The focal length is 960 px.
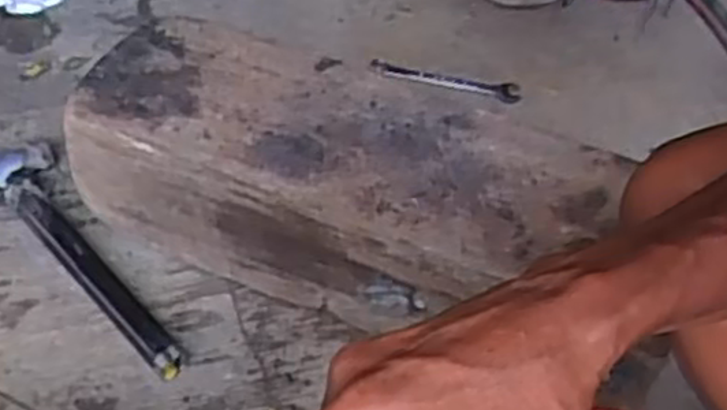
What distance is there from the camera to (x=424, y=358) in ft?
1.100

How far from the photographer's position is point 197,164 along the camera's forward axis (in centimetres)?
74.0

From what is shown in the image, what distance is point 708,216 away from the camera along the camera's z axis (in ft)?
1.259

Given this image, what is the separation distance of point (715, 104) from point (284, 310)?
55.3 cm

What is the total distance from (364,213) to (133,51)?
0.843 ft

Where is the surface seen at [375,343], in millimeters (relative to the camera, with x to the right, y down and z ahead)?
(4, 51, 355)

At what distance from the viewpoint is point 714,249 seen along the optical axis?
369mm

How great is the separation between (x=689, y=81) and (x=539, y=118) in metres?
0.193

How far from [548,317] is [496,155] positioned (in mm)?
414

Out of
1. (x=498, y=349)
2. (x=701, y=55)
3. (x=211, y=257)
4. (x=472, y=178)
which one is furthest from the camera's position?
(x=701, y=55)

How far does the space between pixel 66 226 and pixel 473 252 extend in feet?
1.217

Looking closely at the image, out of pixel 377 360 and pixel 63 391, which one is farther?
pixel 63 391

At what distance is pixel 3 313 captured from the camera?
81.7cm

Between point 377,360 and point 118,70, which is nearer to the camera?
point 377,360

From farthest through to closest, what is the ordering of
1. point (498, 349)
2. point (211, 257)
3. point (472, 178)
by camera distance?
point (211, 257) > point (472, 178) > point (498, 349)

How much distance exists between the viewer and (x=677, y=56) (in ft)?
3.611

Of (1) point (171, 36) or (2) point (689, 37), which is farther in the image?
(2) point (689, 37)

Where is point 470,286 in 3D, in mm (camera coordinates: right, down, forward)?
(78, 59, 698)

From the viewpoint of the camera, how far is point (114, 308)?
79.6 centimetres

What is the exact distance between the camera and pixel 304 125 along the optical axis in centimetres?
75.9

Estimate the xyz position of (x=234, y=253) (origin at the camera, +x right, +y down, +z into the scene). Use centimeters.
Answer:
(-10.6, 4.0, 80.0)

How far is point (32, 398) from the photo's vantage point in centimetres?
76.6

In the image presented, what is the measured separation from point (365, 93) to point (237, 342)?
23.3 centimetres
